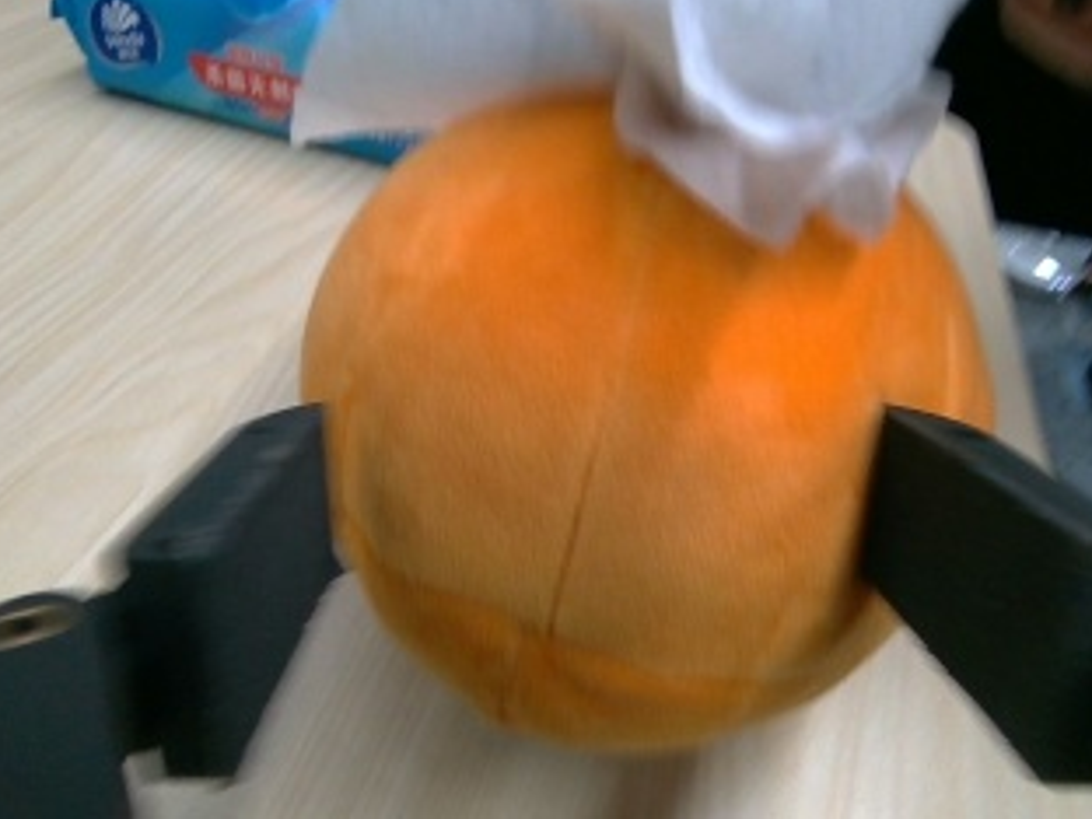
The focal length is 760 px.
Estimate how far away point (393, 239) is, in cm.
9.8
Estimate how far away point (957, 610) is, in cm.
7.6
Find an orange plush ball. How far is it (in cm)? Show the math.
Position in the image: (607, 376)
Edges: (524, 731), (702, 208)
Size in the image = sqrt((702 - 524)**2 + (731 - 208)**2) = 552 px
Real size ~ 6.7 cm
Distance = focal length * real size / size in the image = 760 * 6.7 / 552 = 9.2 cm
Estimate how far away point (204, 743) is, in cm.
6.6
